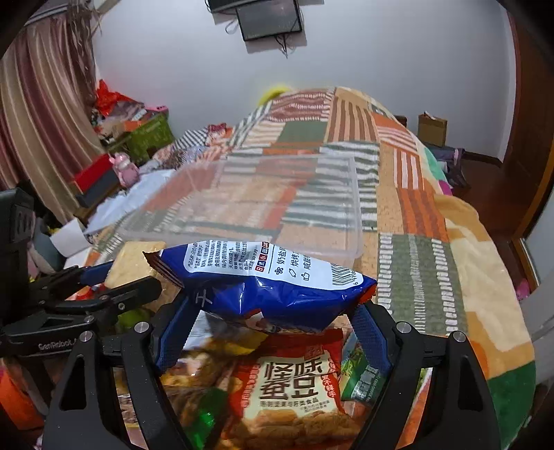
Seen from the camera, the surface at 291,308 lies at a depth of 3.5 inches.
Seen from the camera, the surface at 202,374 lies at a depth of 4.8 inches.
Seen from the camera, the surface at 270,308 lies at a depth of 3.5 inches.
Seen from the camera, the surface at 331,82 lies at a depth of 47.0 inches.
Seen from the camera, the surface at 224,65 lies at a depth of 47.5 inches.
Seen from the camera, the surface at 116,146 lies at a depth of 50.4 inches.
